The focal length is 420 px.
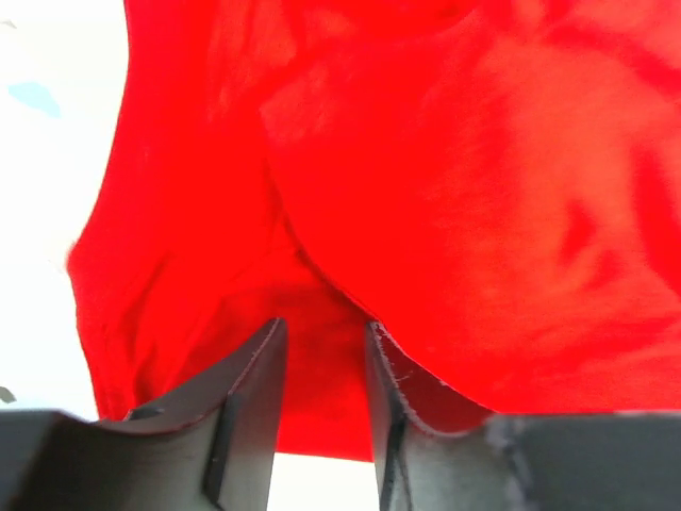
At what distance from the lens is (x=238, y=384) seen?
0.087 meters

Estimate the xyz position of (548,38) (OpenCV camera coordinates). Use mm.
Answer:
(72, -78, 146)

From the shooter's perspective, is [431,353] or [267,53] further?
[431,353]

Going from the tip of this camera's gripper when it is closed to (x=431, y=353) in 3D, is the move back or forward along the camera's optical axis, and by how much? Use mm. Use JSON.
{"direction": "forward", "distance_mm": 21}

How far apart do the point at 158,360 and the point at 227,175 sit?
7.9cm

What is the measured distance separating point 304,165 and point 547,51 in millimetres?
96

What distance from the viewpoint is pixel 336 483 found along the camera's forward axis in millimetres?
193

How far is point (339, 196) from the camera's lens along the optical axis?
6.14 inches

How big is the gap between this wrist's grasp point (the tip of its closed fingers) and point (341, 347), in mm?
25

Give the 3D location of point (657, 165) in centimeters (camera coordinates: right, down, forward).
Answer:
(11.9, -3.6, 15.7)

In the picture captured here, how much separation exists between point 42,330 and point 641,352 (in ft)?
0.802

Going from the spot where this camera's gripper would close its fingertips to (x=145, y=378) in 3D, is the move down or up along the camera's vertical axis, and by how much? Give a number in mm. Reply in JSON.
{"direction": "down", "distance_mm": 24}

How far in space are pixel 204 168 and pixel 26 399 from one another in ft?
0.398

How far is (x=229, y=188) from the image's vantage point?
154 mm

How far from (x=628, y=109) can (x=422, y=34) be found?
0.082 metres

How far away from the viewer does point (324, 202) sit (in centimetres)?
15.6

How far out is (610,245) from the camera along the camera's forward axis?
6.41 inches

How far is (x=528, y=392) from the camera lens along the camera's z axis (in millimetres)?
174

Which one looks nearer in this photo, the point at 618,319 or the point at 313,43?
the point at 313,43

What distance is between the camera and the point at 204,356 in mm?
165

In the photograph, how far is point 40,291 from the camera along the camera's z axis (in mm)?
159

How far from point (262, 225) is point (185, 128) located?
4.4 centimetres

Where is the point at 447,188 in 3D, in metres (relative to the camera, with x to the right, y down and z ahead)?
(0.038, -0.026, 0.157)

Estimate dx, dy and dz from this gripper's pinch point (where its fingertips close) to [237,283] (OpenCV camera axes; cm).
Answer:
(-3.5, -1.5, 1.4)
